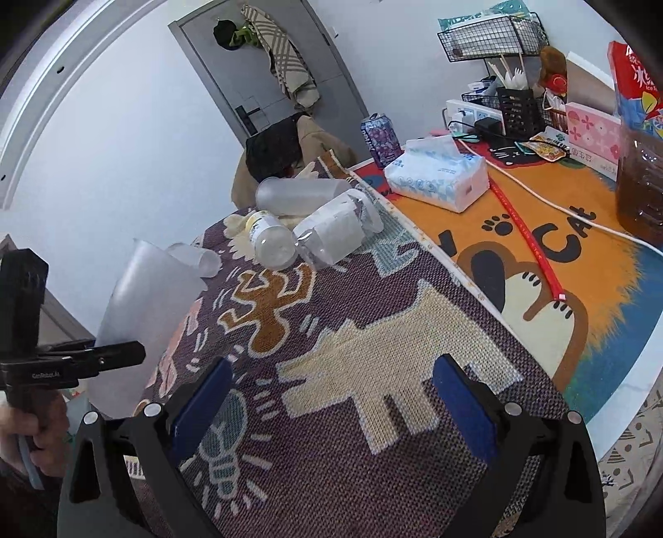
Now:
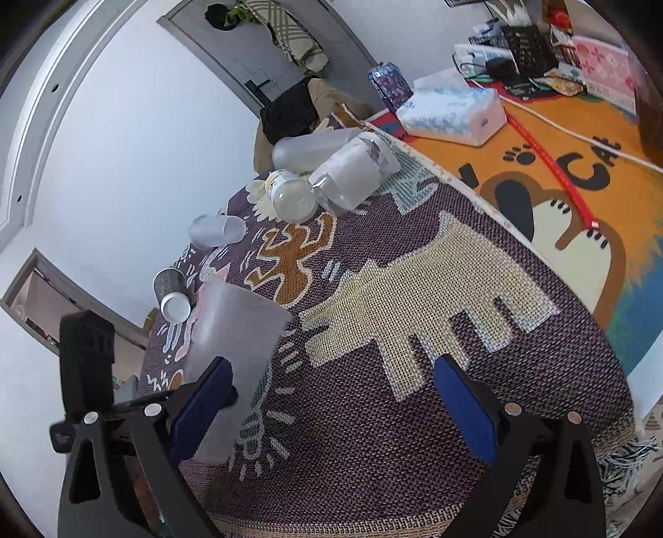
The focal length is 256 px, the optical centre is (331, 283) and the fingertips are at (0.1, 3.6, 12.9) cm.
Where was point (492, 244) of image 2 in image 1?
[465, 316]
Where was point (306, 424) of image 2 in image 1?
[284, 470]
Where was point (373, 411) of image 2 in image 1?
[349, 462]
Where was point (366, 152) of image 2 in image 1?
[353, 212]
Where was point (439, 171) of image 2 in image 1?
[420, 236]
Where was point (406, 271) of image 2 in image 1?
[383, 335]
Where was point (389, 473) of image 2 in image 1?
[367, 515]
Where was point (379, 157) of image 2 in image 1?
[363, 214]
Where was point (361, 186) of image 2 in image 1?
[345, 244]
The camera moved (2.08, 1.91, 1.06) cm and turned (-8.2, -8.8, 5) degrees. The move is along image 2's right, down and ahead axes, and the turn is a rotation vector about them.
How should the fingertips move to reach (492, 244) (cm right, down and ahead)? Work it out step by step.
Match in image 1: (465, 316)
Lens distortion: too large to triangulate
Depth ~ 16.2 cm
Right of the camera ~ 12.0 cm
Down from the camera ~ -2.9 cm
From the fingertips = (right, down, depth) - fingertips = (12.0, -2.9, 16.2) - (0.1, 3.6, 12.9) = (11.9, -6.5, 3.3) cm
Is that point where the fingertips would close? no
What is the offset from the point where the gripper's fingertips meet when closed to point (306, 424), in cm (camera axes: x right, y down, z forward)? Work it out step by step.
Match in image 1: (284, 470)
Lens distortion: too large to triangulate
Depth ~ 18.1 cm
Right of the camera ~ -2.0 cm
Down from the camera ~ 11.2 cm
From the fingertips = (right, down, depth) - fingertips = (-2.0, 11.2, 18.1) - (0.1, 3.6, 12.9) = (-2.1, 7.6, 5.2) cm
Is that point where the fingertips would close? no
